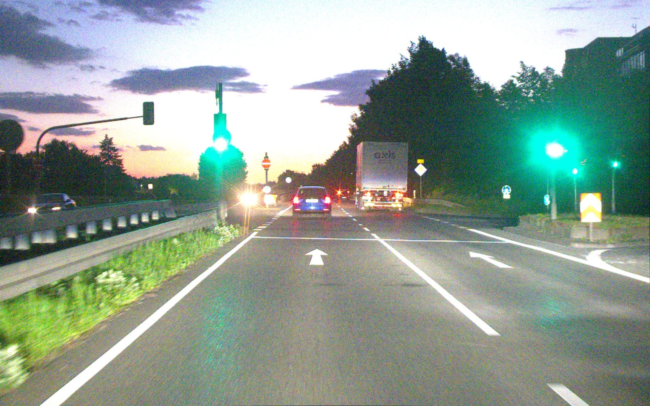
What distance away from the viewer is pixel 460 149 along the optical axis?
77.8 m

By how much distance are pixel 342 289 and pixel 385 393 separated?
8149 millimetres

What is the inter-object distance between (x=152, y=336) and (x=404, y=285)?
6.72 metres

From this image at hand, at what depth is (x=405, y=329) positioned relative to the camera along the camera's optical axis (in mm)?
12393

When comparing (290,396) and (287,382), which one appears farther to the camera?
(287,382)

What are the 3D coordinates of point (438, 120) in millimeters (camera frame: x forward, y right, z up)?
(77513, 7736, 5231)

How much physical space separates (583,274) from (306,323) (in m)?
8.77

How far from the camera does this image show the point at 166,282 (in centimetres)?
1641

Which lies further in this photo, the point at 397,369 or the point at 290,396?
the point at 397,369

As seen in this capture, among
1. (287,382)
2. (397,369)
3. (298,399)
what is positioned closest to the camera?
(298,399)

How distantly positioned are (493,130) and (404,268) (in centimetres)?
5391

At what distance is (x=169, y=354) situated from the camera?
10.1 meters

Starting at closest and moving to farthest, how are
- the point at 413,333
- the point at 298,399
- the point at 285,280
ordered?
the point at 298,399
the point at 413,333
the point at 285,280

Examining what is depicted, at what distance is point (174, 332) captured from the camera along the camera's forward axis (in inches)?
460

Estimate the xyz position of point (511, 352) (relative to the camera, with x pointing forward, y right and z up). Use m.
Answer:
(10.68, 1.74, -1.41)

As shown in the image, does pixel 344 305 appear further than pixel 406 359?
Yes

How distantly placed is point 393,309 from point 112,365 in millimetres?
5338

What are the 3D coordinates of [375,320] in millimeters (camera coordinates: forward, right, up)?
(12973, 587, -1350)

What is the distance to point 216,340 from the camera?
438 inches

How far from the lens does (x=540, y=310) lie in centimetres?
1430

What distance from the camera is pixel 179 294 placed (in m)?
15.5

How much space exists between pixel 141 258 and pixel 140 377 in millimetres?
7820

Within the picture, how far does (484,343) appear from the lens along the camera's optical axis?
36.8 ft
